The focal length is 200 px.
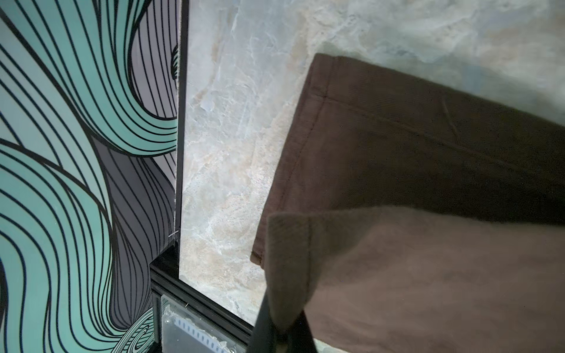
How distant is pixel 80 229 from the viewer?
0.218 m

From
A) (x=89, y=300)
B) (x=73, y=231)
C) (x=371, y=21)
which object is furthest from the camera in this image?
(x=89, y=300)

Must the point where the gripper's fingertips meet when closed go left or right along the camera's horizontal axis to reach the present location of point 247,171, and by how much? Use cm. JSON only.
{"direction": "left", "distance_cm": 3.1}

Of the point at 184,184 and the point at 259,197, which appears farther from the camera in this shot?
the point at 184,184

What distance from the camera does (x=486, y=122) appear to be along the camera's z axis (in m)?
0.126

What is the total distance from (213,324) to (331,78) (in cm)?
39.5

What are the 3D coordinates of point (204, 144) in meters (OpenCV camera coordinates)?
(-0.079, -0.037, 0.214)

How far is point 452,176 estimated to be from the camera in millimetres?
141

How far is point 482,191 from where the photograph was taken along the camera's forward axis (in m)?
0.138

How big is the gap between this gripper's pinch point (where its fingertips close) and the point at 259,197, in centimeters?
12.6

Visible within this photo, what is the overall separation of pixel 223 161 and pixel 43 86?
5.64 inches

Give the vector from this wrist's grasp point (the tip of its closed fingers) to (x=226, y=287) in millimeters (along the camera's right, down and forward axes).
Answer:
(-76, 96, 200)

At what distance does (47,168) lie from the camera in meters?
0.172

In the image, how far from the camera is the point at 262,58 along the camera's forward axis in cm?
16.2

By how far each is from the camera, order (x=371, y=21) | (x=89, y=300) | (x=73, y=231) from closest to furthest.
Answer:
(x=371, y=21) < (x=73, y=231) < (x=89, y=300)

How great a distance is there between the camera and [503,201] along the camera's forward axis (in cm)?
13.5

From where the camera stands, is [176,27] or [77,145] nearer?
[77,145]

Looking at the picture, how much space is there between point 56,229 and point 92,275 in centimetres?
9.2

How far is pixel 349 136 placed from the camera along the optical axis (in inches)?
6.17

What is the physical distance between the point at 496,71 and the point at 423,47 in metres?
0.043

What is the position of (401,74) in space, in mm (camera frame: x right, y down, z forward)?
(83, -67, 133)

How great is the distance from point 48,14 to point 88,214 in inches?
6.76

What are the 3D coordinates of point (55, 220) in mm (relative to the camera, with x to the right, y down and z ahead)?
(-217, 35, 192)

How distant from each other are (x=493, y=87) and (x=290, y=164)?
141mm

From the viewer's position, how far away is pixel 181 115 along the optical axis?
21.2cm

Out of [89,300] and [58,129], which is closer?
[58,129]

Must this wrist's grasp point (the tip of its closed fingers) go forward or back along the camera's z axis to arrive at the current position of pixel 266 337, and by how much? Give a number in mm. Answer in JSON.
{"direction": "back", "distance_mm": 31}
